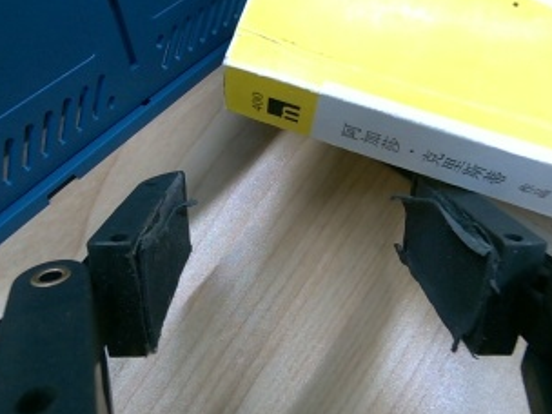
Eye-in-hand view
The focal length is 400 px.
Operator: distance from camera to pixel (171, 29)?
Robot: Somewhere near 13.2 centimetres.
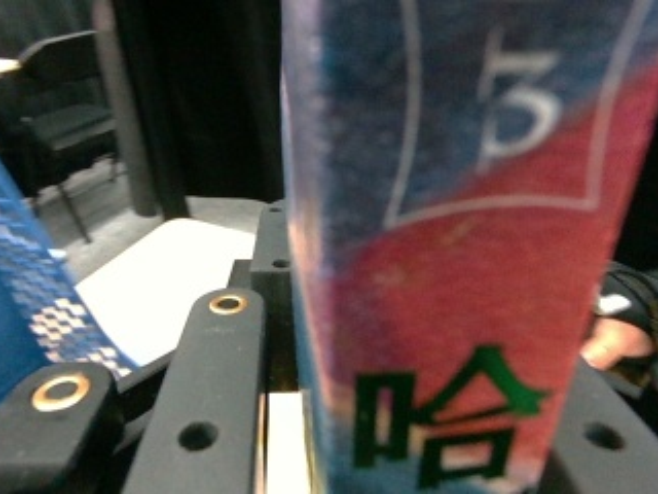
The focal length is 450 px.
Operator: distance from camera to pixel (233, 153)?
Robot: Somewhere near 146.3 centimetres.
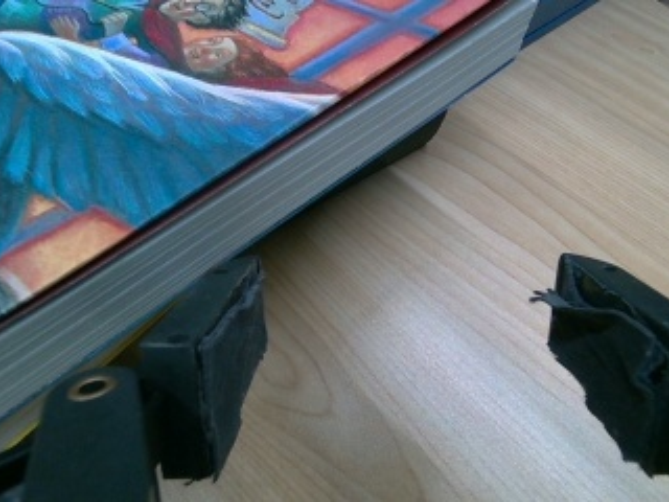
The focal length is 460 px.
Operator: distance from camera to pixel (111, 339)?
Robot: Somewhere near 9.0 centimetres.
